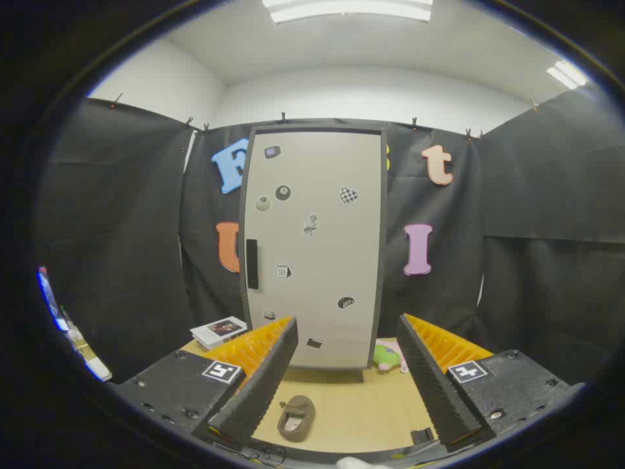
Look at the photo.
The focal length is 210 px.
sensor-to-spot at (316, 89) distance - 1.19 m
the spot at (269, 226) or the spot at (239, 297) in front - the spot at (269, 226)
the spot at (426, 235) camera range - 1.01 m
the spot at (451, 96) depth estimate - 0.98 m
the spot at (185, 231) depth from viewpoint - 1.15 m
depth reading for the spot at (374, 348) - 0.54 m
